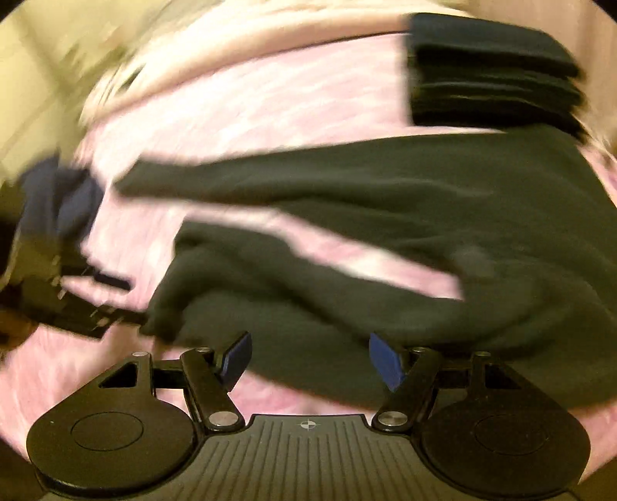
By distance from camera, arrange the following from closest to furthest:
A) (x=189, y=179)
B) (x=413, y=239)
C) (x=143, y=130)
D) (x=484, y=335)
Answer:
(x=484, y=335), (x=413, y=239), (x=189, y=179), (x=143, y=130)

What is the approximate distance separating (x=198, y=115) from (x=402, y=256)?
55.9 cm

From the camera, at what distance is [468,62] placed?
0.965 feet

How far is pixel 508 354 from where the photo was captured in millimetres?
196

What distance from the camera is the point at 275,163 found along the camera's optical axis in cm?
39.5

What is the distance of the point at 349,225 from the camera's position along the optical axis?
1.014ft

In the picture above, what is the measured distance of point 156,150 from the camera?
1.725 ft

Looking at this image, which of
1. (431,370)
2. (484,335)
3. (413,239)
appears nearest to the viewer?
(431,370)

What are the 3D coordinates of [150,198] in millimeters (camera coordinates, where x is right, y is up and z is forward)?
(-269, 116, 435)

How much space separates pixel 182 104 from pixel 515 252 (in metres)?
0.796

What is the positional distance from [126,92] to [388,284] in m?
1.119

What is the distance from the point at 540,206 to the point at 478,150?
118 millimetres

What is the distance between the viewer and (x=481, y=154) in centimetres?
31.4

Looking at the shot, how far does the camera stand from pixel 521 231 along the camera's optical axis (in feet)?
0.808

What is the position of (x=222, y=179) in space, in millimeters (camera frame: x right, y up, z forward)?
(-126, 130, 406)

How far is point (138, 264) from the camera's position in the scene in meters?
0.358

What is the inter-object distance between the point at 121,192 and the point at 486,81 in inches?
26.46

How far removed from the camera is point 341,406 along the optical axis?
0.196 meters

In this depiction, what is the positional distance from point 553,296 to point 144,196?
0.598m

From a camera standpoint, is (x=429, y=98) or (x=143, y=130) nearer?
(x=429, y=98)

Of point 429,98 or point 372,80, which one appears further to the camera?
point 372,80

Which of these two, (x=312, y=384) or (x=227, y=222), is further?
(x=227, y=222)

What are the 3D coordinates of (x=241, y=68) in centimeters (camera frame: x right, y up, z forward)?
(-19.4, 58.7, 69.2)
